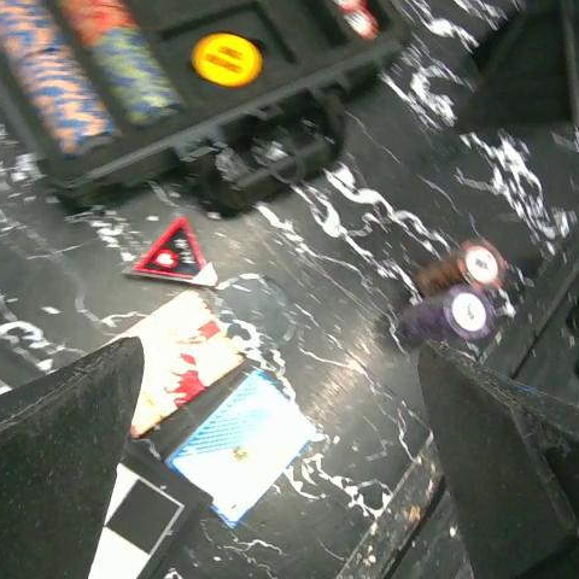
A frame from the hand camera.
Query: Guess how far the red triangular card @ (173, 258) is from the lens. Answer in centimetres. No need to be exact.
Result: approximately 37 cm
Query: What's the sideways correction so the jaws line up with the red triangular card @ (173, 258) (centimetres)? No need to be exact.
Result: 9 cm left
